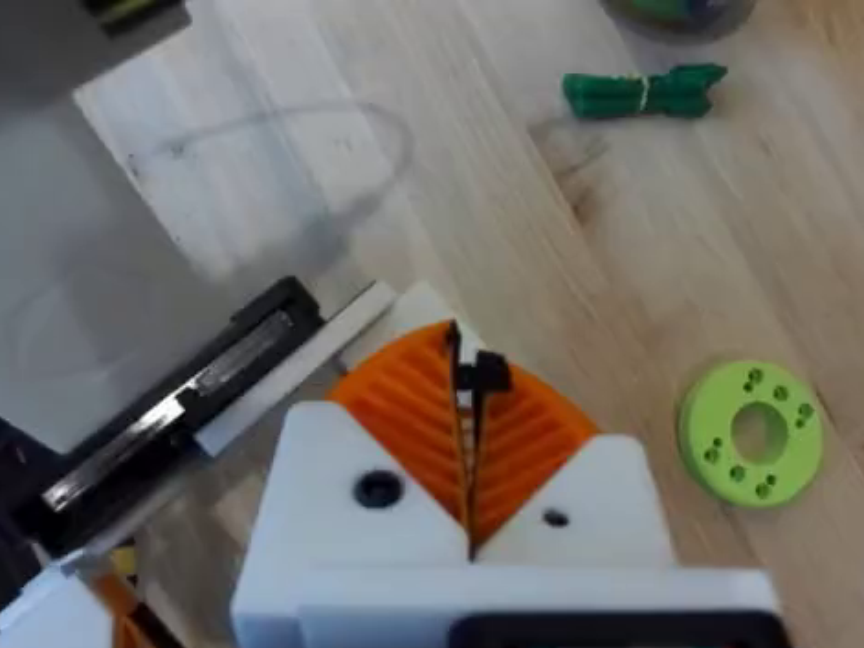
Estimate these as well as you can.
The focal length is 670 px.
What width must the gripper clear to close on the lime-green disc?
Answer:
Approx. 0.091 m
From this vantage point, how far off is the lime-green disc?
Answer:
Approx. 0.411 m
